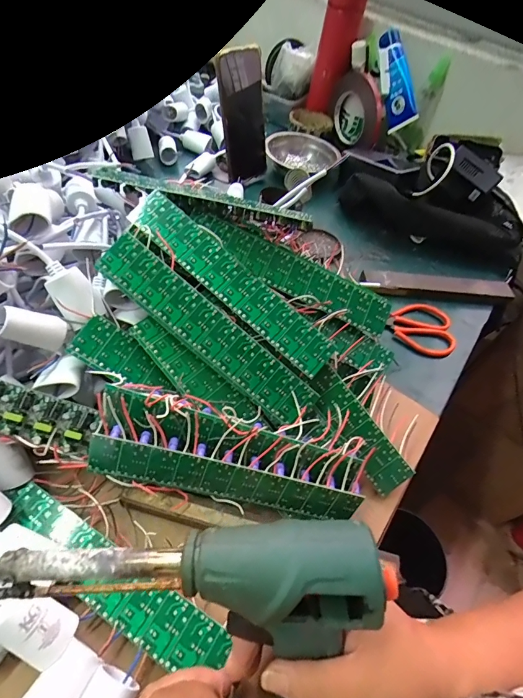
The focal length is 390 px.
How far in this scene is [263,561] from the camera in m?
0.166

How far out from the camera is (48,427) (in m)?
0.278

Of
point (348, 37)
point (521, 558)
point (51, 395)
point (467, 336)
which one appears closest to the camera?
point (51, 395)

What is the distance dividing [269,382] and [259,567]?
0.163 metres

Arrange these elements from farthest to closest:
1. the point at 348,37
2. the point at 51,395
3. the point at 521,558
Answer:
the point at 521,558 > the point at 348,37 > the point at 51,395

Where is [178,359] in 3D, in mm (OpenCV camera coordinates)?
(-68, 8, 315)

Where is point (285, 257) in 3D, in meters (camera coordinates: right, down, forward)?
(0.023, -0.084, 0.356)

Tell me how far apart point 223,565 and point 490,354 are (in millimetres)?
760

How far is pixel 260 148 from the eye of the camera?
0.589m

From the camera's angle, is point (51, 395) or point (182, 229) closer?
point (51, 395)

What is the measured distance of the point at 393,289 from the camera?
480 millimetres

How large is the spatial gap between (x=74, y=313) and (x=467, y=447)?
97.1 centimetres

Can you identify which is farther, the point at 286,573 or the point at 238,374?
the point at 238,374

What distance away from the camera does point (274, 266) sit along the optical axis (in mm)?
353

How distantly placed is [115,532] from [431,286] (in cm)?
45.2

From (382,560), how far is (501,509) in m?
0.911

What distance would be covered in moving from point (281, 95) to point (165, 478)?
2.409 ft

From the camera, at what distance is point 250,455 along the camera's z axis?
0.965 ft

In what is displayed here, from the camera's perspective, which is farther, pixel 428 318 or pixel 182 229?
pixel 428 318

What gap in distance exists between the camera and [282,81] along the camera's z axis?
0.713 meters

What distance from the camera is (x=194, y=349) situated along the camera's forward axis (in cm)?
31.1

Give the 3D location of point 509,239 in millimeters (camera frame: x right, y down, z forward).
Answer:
(333, -147, 518)

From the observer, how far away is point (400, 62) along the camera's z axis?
0.617 m
